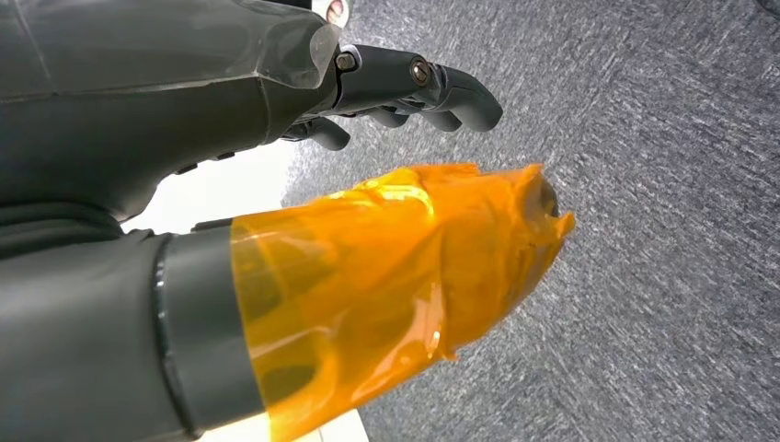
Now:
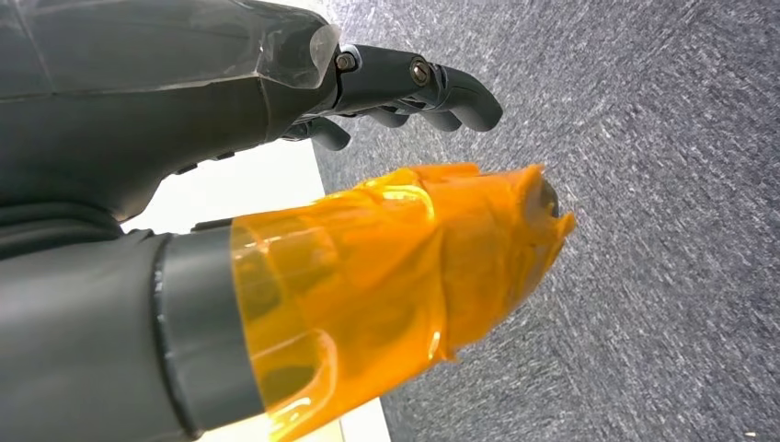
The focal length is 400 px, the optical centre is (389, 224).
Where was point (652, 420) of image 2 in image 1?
out of view
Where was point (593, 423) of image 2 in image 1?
out of view
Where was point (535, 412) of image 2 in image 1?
out of view
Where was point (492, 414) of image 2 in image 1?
out of view
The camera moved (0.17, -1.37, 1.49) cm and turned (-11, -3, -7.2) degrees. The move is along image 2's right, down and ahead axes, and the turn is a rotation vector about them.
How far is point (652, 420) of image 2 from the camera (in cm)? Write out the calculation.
In image 1: out of view, so can't triangulate
Depth ≈ 50.7 cm
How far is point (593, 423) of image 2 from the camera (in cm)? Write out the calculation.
In image 1: out of view, so can't triangulate
Depth ≈ 56.8 cm
